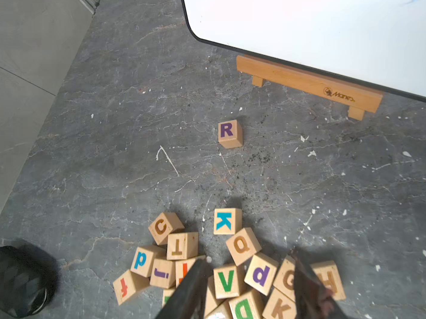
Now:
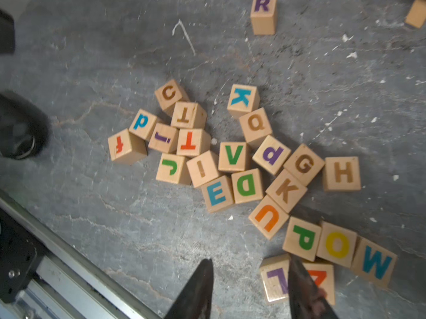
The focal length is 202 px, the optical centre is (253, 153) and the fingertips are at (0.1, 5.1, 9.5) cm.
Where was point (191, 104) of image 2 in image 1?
[182, 235]
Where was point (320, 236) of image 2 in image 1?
out of view
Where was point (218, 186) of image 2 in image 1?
[219, 317]
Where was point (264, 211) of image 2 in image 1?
out of view
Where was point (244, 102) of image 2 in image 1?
[228, 225]
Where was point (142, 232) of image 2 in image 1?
out of view
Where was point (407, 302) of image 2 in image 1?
out of view
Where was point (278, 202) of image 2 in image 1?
out of view
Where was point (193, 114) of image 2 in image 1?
[185, 244]
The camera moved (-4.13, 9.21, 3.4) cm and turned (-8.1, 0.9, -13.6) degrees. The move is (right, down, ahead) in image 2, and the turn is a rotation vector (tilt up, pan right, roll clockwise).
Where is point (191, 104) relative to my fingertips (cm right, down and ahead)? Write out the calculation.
Same point in image 1: (182, 235)
Lens distortion: small, but non-square pixels can throw off triangulation
Estimated depth: about 24.0 cm
Right of the camera: about -7.3 cm
Down from the camera: about -5.4 cm
Offset = (right, down, depth) - fingertips = (-7.3, -5.4, 24.0) - (0.1, 5.1, 9.5) = (-7.4, -10.5, 14.5) cm
Between the fingers? no
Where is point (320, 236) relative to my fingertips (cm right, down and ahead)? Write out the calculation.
Same point in image 1: out of view, so can't triangulate
Estimated depth: about 18.4 cm
Right of the camera: about 6.1 cm
Down from the camera: about 7.1 cm
Offset = (right, down, depth) - fingertips = (6.1, 7.1, 18.4) - (0.1, 5.1, 9.5) = (6.0, 2.0, 8.9) cm
Between the fingers? no
